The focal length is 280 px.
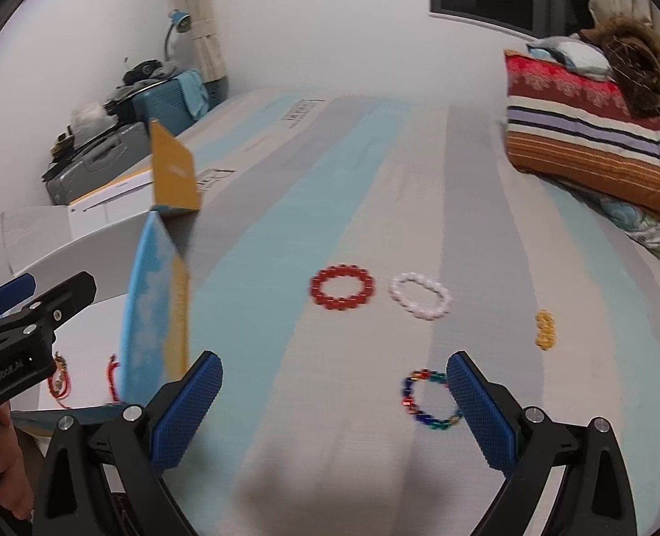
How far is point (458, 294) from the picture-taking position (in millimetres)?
326

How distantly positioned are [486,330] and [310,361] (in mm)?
206

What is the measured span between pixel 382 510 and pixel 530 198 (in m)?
0.662

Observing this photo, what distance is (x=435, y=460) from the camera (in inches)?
7.72

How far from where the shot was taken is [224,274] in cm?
36.9

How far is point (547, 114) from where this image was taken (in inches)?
19.48

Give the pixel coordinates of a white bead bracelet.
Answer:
(419,296)

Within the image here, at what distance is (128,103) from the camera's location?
0.788 m

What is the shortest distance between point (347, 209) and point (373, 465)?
1.278ft

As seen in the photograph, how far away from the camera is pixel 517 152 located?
59.9 centimetres

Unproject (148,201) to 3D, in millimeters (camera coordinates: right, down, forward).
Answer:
(-373, -138, 473)

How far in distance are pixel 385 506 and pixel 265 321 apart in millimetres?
235

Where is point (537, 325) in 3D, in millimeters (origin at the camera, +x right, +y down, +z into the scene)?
(266, 71, 281)

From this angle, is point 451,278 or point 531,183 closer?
point 451,278

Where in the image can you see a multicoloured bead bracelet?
[430, 400]

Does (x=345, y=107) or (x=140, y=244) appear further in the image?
(x=345, y=107)

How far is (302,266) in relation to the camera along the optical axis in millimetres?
375

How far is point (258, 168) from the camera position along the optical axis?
62.5 centimetres

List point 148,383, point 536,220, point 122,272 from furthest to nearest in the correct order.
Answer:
point 536,220 → point 122,272 → point 148,383

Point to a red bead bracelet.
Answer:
[342,287]
